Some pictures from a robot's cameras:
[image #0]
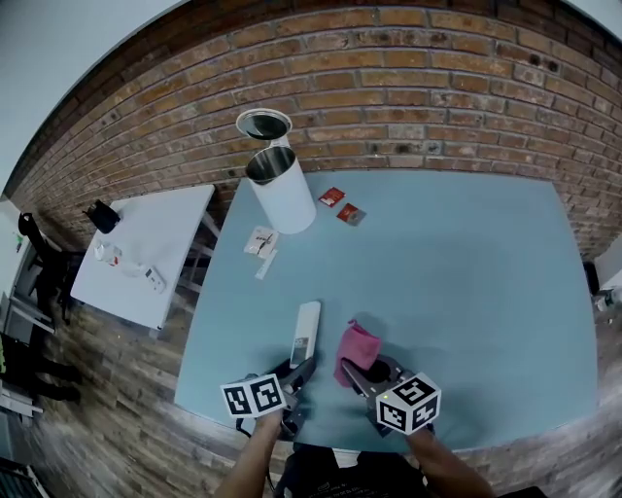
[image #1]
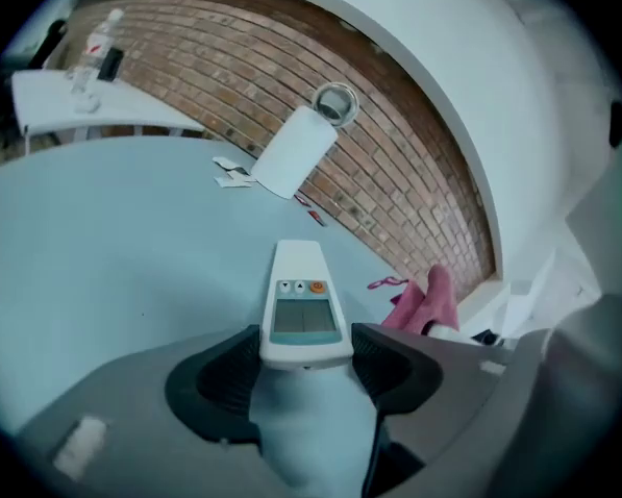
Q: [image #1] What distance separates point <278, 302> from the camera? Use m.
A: 0.100 metres
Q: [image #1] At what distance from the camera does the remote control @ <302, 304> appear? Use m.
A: 0.100 metres
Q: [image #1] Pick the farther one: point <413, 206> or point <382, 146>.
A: Point <413, 206>
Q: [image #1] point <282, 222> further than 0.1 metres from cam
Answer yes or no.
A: Yes
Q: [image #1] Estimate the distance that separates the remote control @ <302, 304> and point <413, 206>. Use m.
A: 0.793 metres
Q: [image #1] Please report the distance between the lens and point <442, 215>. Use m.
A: 0.696 metres
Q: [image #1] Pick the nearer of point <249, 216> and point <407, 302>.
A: Point <407, 302>
